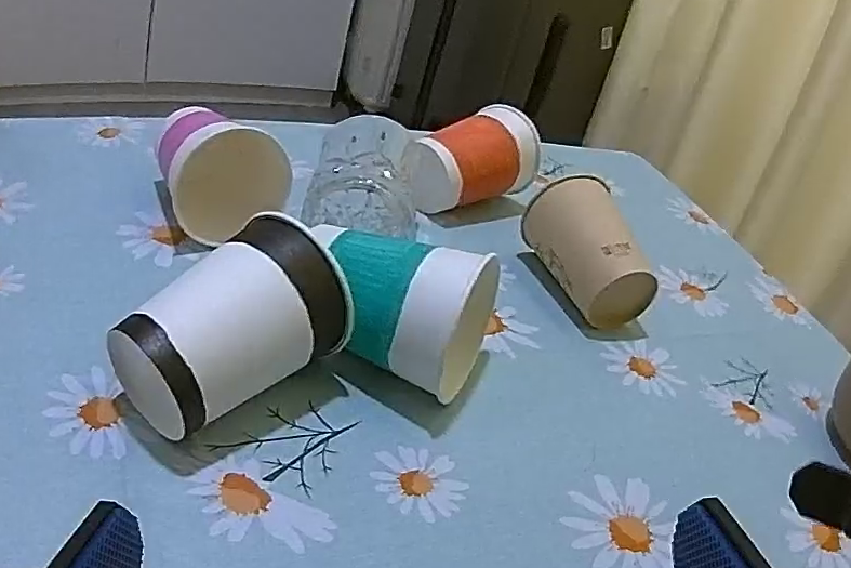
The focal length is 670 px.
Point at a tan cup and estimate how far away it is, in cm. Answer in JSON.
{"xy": [590, 251], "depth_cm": 40.1}
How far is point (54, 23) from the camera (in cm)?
131.4
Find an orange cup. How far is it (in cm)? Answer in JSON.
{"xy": [477, 159], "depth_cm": 46.4}
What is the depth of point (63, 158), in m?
0.433
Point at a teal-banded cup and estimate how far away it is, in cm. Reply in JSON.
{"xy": [415, 314], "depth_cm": 29.5}
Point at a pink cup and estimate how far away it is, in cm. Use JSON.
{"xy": [223, 173], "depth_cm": 36.6}
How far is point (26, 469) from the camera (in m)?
0.238
